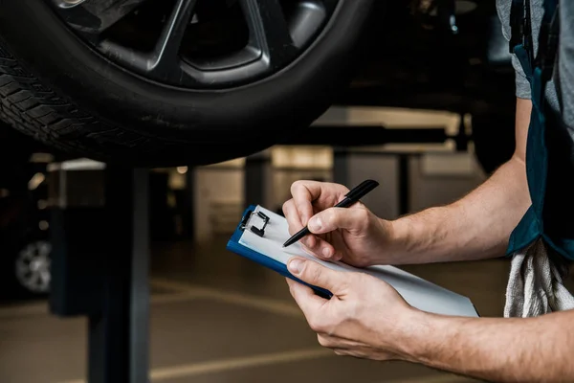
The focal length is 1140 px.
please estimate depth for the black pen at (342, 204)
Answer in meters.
1.32 meters
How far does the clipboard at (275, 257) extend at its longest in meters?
0.29 meters
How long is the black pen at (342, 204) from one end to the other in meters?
0.13 meters
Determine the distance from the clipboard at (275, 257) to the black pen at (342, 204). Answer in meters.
0.13 meters
